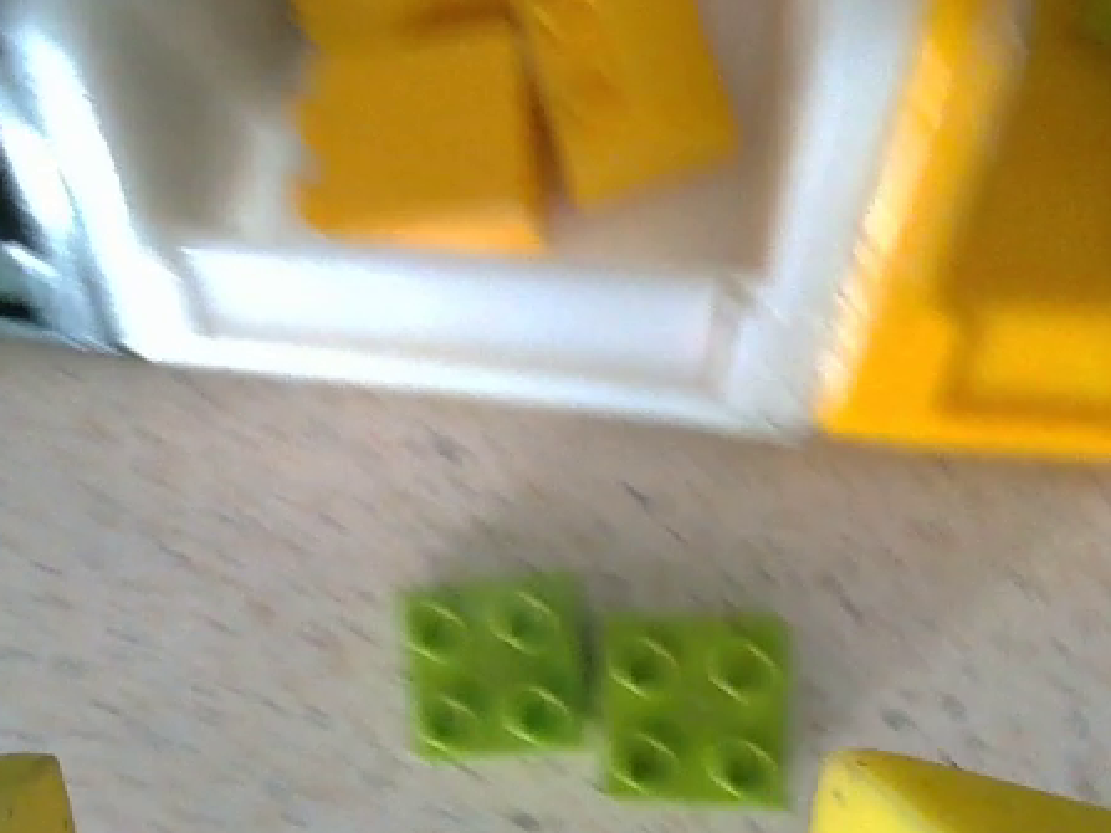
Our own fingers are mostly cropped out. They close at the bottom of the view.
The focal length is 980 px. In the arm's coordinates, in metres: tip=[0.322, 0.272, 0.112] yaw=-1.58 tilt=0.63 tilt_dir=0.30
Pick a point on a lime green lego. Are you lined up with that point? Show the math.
Lime green lego: pixel (694, 682)
Spot straight below the gripper: (534, 701)
Offset right in the picture ≈ 0.026 m
Offset up in the picture ≈ 0.003 m
Picture right, in the arm's axes = (cos(yaw), sin(yaw)) = (cos(-1.58), sin(-1.58)) = (-0.009, -1.000)
Picture up, in the arm's axes = (-sin(yaw), cos(yaw)) = (1.000, -0.009)
Move = offset right × picture right + offset up × picture up = 0.026 × (-0.009, -1.000) + 0.003 × (1.000, -0.009) = (0.003, -0.026) m
Goal = tip + move = (0.322, 0.272) + (0.003, -0.026) = (0.325, 0.246) m
Distance to move = √(0.003² + (-0.026)²) = 0.026 m
Lined up (within 0.02 m)? 0.026 ≥ 0.02, so no
